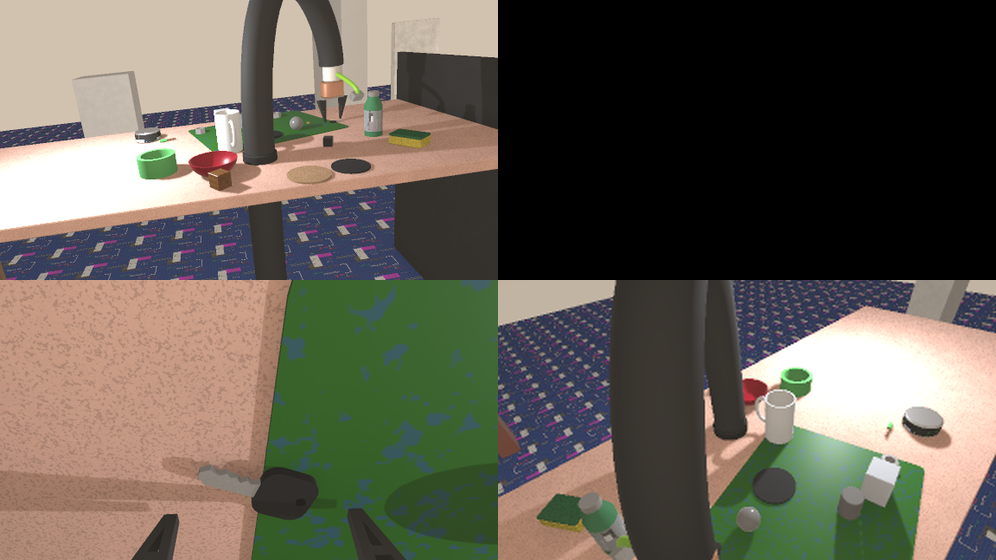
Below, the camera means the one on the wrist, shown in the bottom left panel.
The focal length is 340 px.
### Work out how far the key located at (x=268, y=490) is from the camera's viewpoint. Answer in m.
0.117 meters.

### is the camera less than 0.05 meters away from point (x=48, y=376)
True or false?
False.

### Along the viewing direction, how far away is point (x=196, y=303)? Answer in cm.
8.6 centimeters.

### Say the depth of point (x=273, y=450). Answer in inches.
4.4 inches.

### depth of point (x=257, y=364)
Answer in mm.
96 millimeters.

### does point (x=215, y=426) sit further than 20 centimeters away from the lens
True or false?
False.

